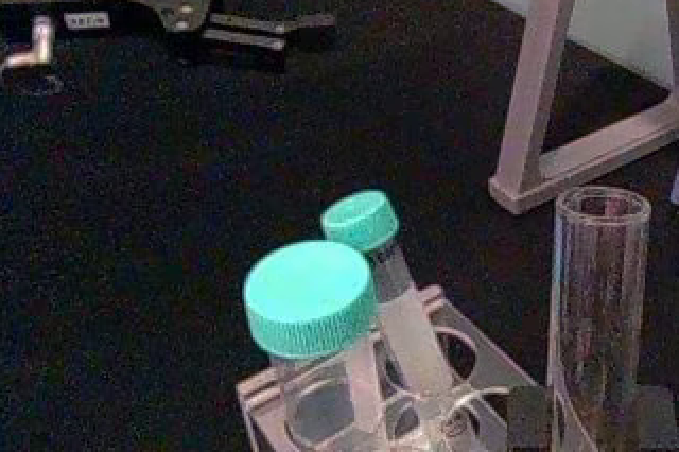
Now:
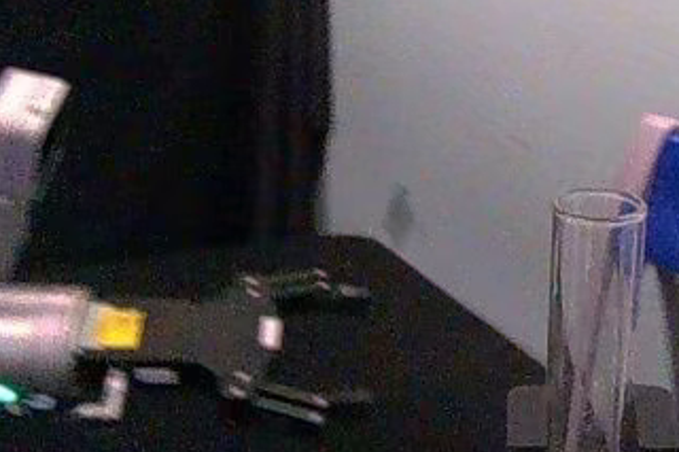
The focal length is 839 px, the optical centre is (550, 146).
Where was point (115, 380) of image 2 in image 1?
[42, 27]
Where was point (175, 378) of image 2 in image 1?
[107, 22]
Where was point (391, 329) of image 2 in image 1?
[358, 0]
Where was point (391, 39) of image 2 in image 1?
out of view
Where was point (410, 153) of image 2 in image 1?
out of view
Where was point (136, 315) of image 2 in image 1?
out of view
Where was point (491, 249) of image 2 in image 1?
out of view
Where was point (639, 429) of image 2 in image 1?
on the gripper
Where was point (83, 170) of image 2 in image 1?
out of view
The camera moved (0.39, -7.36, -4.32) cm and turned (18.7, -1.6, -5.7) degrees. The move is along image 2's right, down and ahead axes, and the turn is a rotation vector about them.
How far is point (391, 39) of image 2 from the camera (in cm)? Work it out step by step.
Match in image 1: out of view, so can't triangulate
Depth by eye ≈ 94.3 cm
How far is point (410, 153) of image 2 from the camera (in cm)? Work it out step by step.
Match in image 1: out of view, so can't triangulate
Depth by eye ≈ 92.8 cm
